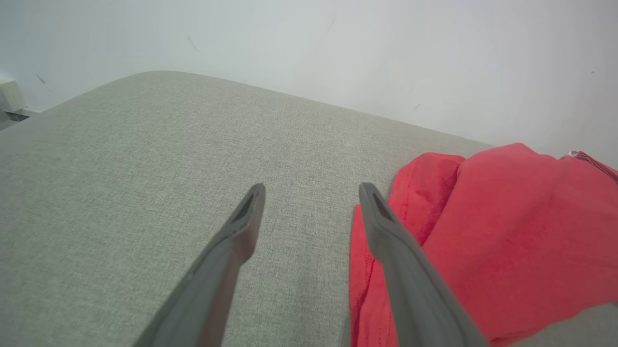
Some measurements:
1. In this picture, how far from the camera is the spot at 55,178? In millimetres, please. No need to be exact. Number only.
184
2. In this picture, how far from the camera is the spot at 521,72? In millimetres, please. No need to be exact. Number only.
543
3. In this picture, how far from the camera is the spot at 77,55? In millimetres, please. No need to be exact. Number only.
564
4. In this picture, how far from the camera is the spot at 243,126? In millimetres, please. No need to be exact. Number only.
290
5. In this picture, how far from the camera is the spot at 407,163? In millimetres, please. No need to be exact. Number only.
302
